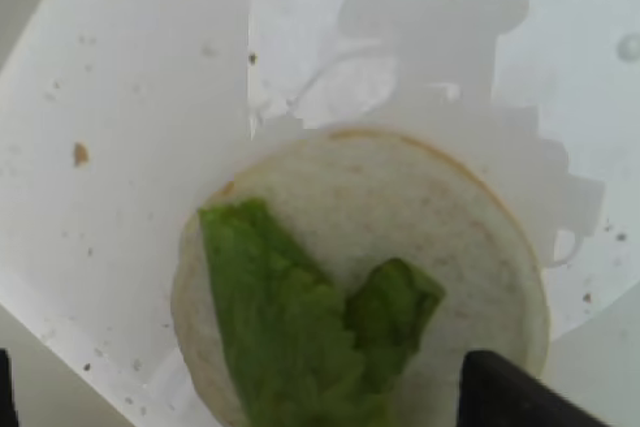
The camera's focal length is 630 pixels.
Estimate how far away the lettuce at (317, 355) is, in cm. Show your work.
True span ≈ 4.4 cm
Endpoints: (228, 367), (419, 343)
Apparent span = √((419 − 228)² + (367 − 343)²) = 193 px
Depth = focal length × true span ÷ apparent span = 630 × 4.4 ÷ 193 = 14.4 cm
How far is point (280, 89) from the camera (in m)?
0.16
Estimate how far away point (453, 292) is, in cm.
15.2
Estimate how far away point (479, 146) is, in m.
0.15
